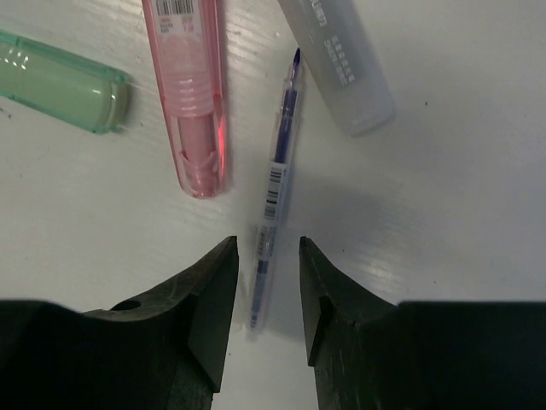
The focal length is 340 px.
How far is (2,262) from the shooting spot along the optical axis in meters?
0.17

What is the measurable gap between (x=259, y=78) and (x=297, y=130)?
2.6 centimetres

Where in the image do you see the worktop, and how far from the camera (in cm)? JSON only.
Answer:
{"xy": [452, 213], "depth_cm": 15.5}

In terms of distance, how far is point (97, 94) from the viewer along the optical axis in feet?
0.42

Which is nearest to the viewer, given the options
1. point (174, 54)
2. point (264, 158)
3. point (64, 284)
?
point (174, 54)

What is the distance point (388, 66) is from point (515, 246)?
10.7 centimetres

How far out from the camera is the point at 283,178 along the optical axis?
0.491 feet

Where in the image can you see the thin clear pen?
(275, 192)

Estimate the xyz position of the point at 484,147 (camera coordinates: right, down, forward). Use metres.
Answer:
(0.088, -0.024, 0.144)

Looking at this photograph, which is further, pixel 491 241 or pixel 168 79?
pixel 491 241

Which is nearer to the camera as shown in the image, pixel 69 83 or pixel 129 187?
pixel 69 83

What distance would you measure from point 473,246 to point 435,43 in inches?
3.73

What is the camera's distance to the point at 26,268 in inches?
6.87

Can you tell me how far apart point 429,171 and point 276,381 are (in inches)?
5.77

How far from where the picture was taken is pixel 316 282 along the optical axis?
0.307ft

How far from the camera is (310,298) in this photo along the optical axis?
0.10 metres

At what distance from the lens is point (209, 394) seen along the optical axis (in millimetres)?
103

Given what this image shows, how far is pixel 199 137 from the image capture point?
13.6 cm

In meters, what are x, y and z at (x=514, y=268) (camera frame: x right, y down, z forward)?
(0.117, 0.033, 0.165)
